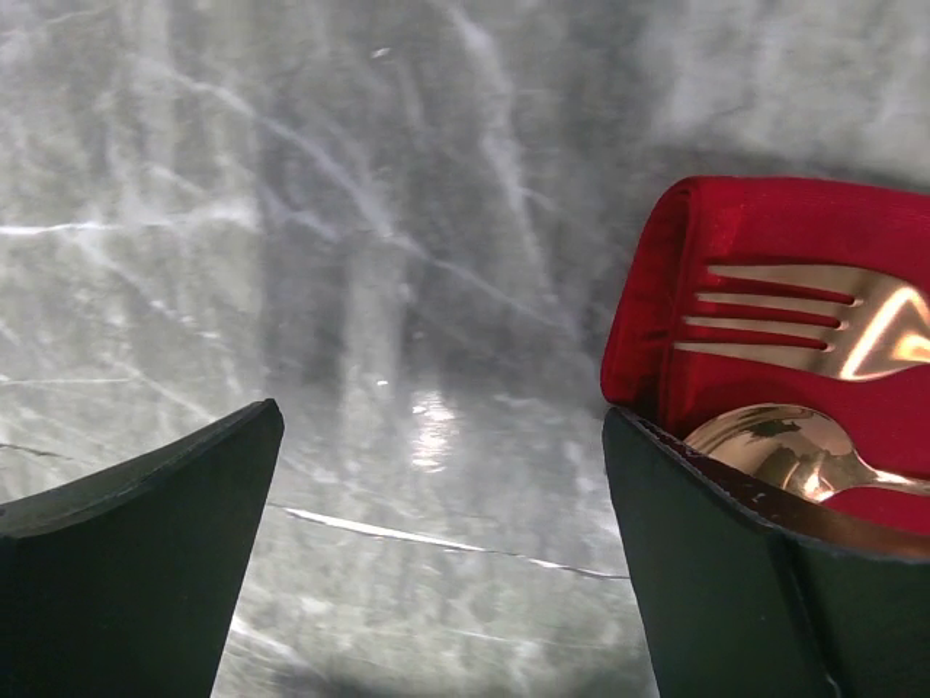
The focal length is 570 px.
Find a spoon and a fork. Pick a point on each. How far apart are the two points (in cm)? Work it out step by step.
Spoon: pixel (789, 447), depth ≈ 13.1 cm
Fork: pixel (876, 335), depth ≈ 12.5 cm
Offset across the image ≈ 3.1 cm
Depth offset = 13.1 − 12.5 = 0.6 cm
Straight-line distance = √(offset across the image² + depth offset²) = √(3.1² + 0.6²) = 3.2 cm
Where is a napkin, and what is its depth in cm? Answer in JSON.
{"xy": [708, 218], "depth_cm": 11.6}
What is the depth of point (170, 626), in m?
0.096
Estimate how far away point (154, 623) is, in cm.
9.1
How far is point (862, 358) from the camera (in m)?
0.128
